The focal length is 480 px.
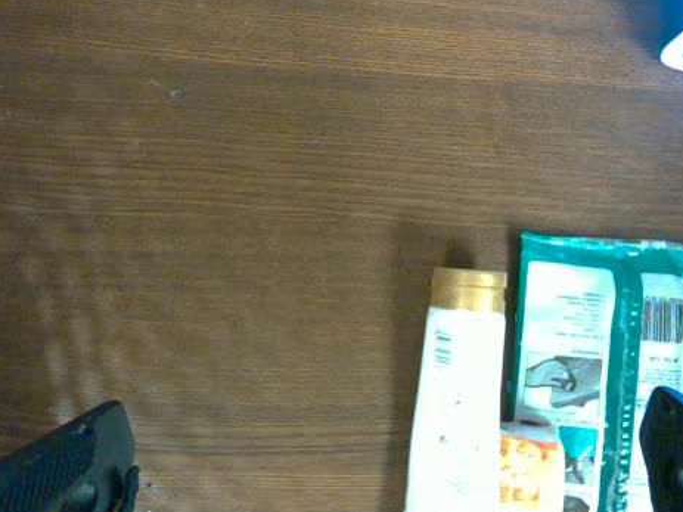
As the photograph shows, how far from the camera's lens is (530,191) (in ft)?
1.096

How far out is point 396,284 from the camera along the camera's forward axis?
0.335 meters

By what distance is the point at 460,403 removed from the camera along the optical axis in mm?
290

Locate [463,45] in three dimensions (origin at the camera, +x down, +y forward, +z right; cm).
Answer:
(-15.0, 33.4, 8.7)

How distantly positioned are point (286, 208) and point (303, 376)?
0.117 meters

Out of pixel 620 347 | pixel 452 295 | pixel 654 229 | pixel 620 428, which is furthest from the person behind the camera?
pixel 654 229

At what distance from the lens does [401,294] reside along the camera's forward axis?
13.17 inches

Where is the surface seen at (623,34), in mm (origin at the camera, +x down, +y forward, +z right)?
(-162, 333, 206)

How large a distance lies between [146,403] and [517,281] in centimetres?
27.1

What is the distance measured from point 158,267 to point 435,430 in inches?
8.42

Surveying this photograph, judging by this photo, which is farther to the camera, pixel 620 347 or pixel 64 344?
pixel 64 344

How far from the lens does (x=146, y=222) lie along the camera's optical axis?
336mm

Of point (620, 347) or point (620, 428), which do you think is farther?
point (620, 347)

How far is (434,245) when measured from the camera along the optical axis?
335 millimetres

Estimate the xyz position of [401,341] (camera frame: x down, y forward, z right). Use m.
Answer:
(0.060, 0.335, 0.043)

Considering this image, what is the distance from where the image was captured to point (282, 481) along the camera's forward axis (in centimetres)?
33.5

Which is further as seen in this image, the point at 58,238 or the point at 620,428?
the point at 58,238

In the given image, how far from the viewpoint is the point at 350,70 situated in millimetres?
335

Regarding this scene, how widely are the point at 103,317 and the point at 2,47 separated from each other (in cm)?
19.4

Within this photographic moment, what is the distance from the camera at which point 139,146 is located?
13.22 inches

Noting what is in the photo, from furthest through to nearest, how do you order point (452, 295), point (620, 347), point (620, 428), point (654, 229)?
point (654, 229) → point (620, 347) → point (452, 295) → point (620, 428)

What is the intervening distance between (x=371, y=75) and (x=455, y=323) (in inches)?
7.10

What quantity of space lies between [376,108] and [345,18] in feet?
0.218
